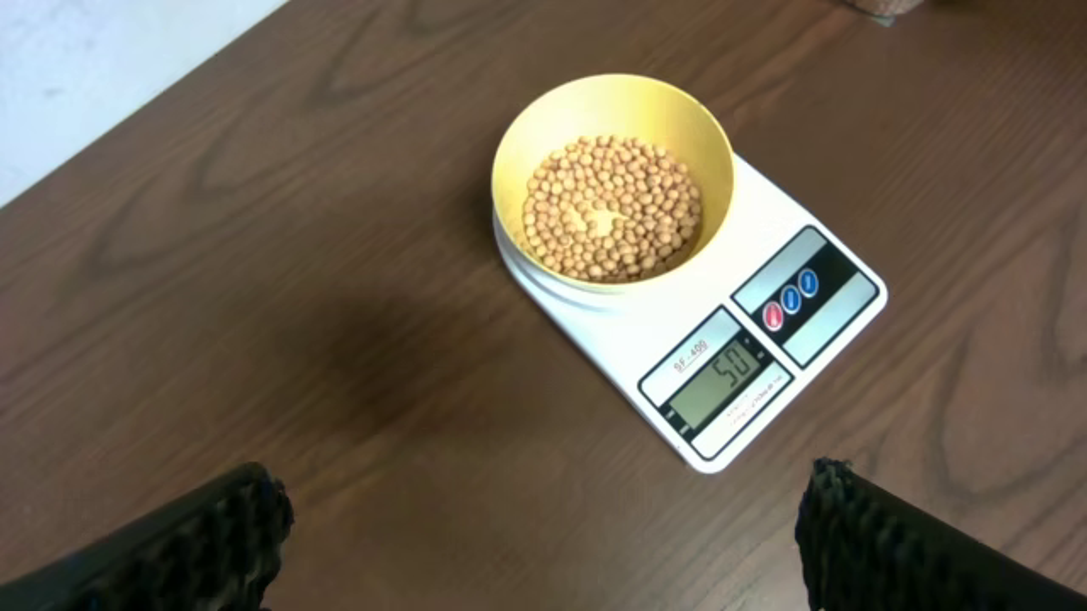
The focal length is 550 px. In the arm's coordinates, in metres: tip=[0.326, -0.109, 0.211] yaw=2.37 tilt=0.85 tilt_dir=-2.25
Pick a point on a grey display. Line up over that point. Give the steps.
Grey display: pixel (731, 374)
Spot straight below the gripper: (584, 520)
Offset right in the image ≈ 0.080 m
Offset up in the image ≈ 0.075 m
Image right, in the arm's axes = (cos(yaw), sin(yaw)) = (cos(2.37), sin(2.37)) = (-0.717, 0.697)
Image up, in the arm's axes = (-sin(yaw), cos(yaw)) = (-0.697, -0.717)
Move = offset right × image right + offset up × image up = 0.080 × (-0.717, 0.697) + 0.075 × (-0.697, -0.717) = (-0.110, 0.002) m
Target = tip + move = (0.326, -0.109) + (-0.110, 0.002) = (0.216, -0.107) m
Distance to move = √((-0.110)² + 0.002²) = 0.110 m
Lined up to begin with (within 0.02 m)? 0.110 ≥ 0.02, so no
